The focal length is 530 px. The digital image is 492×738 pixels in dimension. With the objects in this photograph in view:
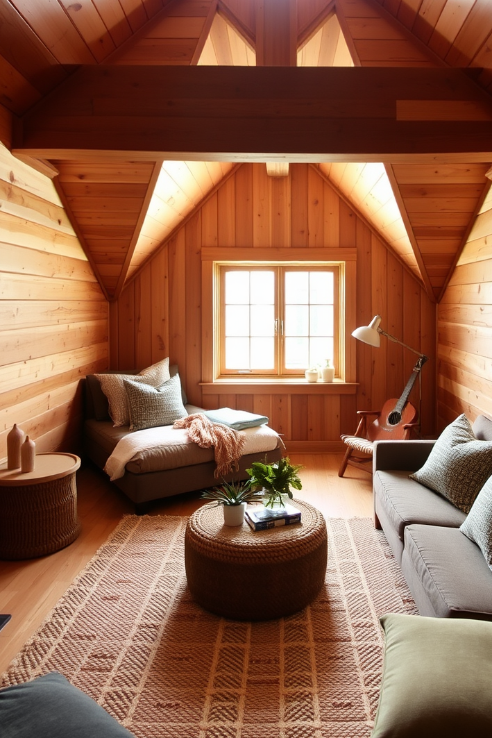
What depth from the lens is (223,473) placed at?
3.90 metres

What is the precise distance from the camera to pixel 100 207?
3874 millimetres

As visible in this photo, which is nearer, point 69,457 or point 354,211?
point 69,457

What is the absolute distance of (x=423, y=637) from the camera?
1.56 m

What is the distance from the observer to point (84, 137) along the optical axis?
288 cm

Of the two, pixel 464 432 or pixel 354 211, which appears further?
pixel 354 211

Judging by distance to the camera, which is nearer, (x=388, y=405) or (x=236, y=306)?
(x=388, y=405)

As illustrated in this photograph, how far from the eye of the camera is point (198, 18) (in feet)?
10.1

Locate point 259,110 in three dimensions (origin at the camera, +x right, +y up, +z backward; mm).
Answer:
(75, 1430, -2797)

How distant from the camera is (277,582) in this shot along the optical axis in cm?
239

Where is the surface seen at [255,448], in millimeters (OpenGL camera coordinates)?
(73, -571, -4013)

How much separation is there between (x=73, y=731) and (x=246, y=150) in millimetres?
2532

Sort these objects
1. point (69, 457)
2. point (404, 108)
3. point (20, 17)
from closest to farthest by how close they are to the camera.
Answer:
point (20, 17), point (404, 108), point (69, 457)

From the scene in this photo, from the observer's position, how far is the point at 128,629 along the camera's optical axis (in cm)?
241

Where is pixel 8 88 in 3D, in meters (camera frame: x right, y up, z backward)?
(-1.22, 1.45, -2.68)

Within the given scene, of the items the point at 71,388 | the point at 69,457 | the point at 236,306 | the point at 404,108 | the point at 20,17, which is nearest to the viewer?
the point at 20,17

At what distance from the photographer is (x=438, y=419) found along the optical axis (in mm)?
4793

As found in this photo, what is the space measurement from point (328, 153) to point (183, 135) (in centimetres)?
80

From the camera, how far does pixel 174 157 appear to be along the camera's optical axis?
2918mm

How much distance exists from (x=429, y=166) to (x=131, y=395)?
2694mm

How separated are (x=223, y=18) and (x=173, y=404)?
9.10 ft

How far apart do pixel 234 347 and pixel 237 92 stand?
8.93 ft

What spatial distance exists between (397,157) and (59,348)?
2.66 meters
